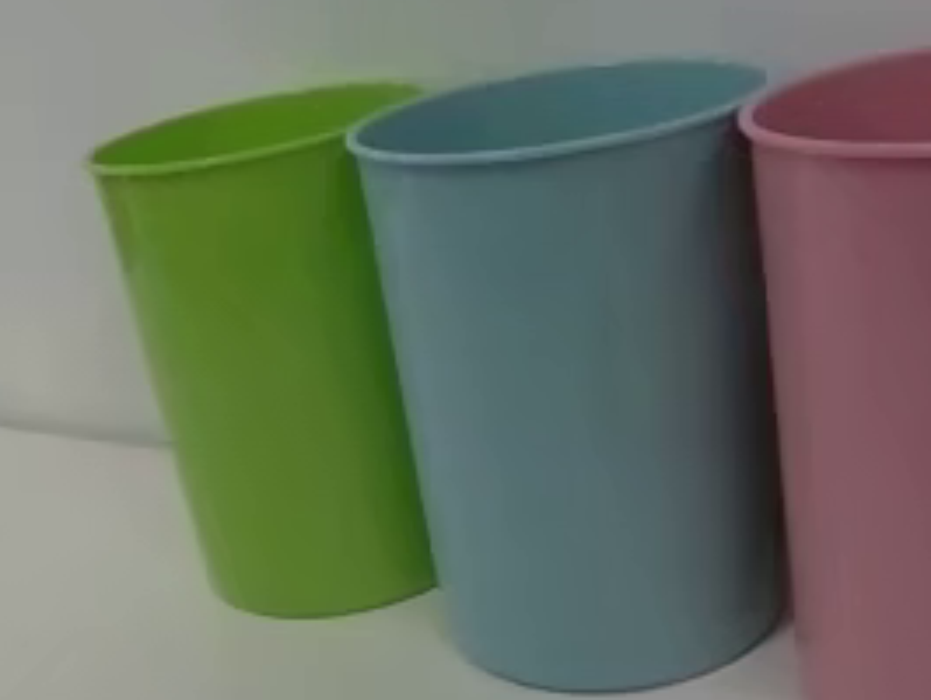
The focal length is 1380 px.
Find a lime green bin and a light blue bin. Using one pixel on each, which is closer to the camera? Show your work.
Lime green bin: at (250, 267), depth: about 57.6 cm
Light blue bin: at (575, 313), depth: about 48.1 cm
Compare the depths: 48.1 < 57.6
Closer: light blue bin
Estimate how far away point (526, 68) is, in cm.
62.5
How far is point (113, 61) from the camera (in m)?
0.767
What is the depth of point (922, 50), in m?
0.492
